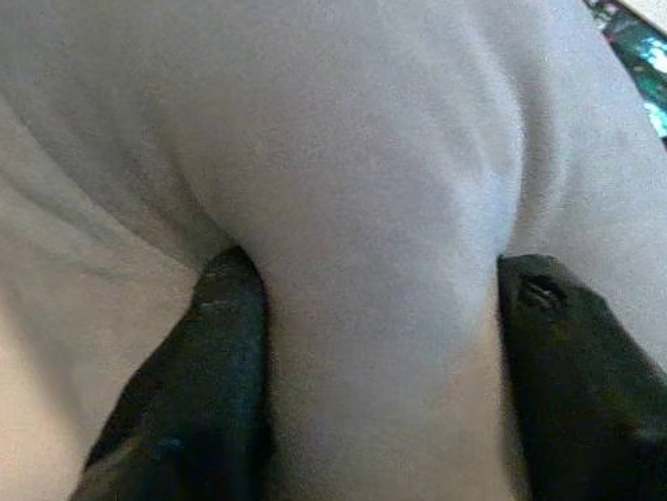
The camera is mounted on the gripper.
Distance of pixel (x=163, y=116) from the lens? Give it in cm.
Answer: 9.0 centimetres
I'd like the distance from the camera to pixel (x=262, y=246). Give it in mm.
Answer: 82 millimetres
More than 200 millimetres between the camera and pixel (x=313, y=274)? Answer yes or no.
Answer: No
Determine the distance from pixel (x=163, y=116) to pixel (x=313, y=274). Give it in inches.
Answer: 1.5 inches
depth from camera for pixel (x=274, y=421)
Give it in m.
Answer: 0.075 metres
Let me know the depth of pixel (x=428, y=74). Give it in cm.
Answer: 8.5 centimetres
